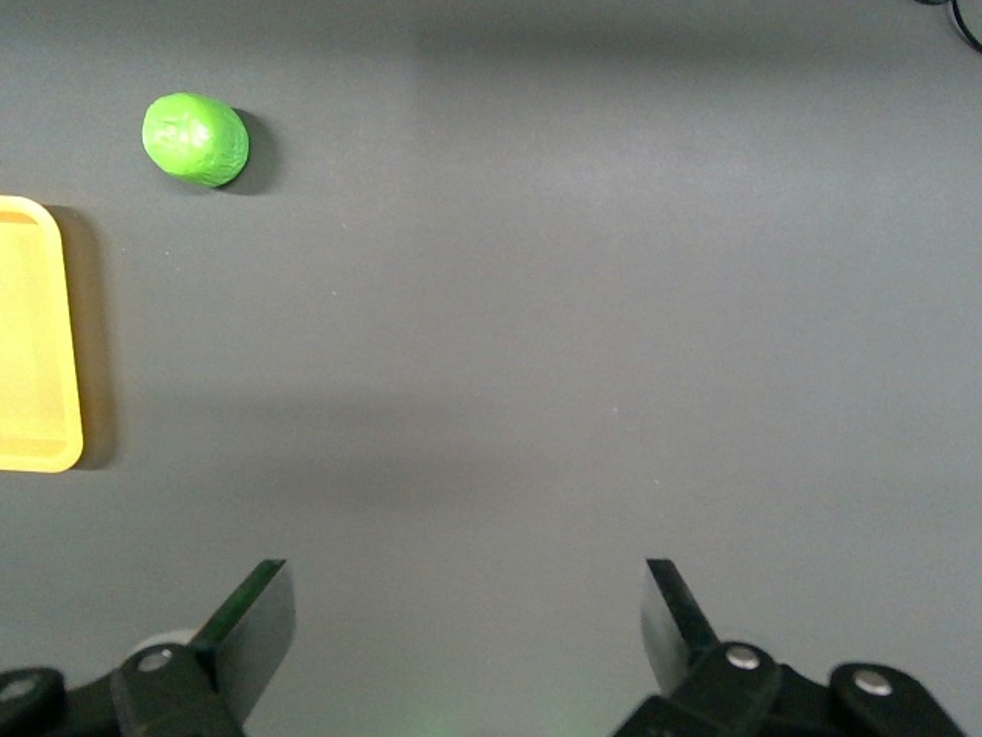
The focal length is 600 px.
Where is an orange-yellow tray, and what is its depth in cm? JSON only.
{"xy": [39, 384], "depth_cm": 58.8}
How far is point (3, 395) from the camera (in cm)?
59.2
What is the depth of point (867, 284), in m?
0.538
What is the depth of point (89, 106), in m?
0.531
